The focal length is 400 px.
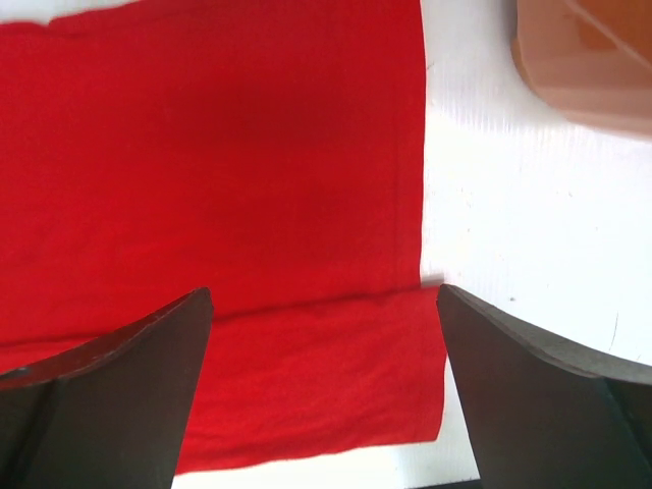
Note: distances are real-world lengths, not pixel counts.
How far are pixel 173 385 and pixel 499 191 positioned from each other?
0.233 m

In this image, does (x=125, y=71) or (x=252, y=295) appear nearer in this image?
(x=125, y=71)

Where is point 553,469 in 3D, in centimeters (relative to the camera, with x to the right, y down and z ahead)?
(4.4, 4.3, 7.7)

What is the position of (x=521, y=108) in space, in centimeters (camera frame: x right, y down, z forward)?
(12.0, -8.6, 24.9)

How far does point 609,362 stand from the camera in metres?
0.077

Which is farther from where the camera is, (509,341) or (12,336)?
(12,336)

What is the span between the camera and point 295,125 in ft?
0.795

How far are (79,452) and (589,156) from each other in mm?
305

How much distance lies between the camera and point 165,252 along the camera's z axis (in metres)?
0.265

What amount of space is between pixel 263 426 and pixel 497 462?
25.3cm

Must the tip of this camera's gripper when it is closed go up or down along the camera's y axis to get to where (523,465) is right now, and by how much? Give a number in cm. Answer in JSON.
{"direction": "down", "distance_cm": 3.1}

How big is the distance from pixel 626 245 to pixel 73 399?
0.338 metres

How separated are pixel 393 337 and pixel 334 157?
0.138 meters

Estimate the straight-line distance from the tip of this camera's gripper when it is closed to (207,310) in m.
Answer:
0.044

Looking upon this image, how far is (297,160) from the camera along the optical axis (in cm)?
25.0

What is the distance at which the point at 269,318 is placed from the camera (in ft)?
0.932

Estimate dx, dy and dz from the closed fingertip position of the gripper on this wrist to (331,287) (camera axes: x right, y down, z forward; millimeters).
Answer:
(3, 11, 131)

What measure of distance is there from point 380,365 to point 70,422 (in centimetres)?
25.5

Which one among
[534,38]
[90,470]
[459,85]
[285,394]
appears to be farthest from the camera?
[285,394]

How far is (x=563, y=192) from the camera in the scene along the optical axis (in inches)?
10.60

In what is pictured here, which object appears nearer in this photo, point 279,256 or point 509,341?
point 509,341

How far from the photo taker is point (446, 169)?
25.9cm

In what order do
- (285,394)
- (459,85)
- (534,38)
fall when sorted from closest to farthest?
1. (534,38)
2. (459,85)
3. (285,394)

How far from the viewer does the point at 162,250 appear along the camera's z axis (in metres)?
0.264

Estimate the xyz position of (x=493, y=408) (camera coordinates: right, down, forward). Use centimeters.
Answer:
(4.3, 4.2, 10.3)

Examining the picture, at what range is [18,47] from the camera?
22.2 cm

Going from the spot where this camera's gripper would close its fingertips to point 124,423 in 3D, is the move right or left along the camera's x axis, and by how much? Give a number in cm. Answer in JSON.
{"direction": "left", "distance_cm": 4.3}
